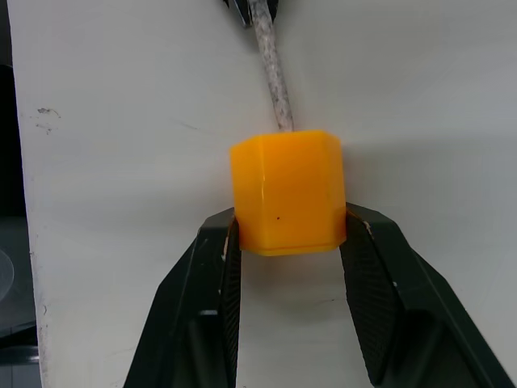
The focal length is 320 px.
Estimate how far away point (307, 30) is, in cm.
10.4
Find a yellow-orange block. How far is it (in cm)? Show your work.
Location: (287, 178)
Edges: (284, 132), (294, 253)
Size in the image = √((294 − 284)² + (253 − 132)²) = 121 px
Real size ≈ 3.0 cm
Depth = focal length × real size / size in the image = 320 × 3.0 / 121 = 7.9 cm
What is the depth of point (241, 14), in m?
0.098
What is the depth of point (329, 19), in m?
0.104
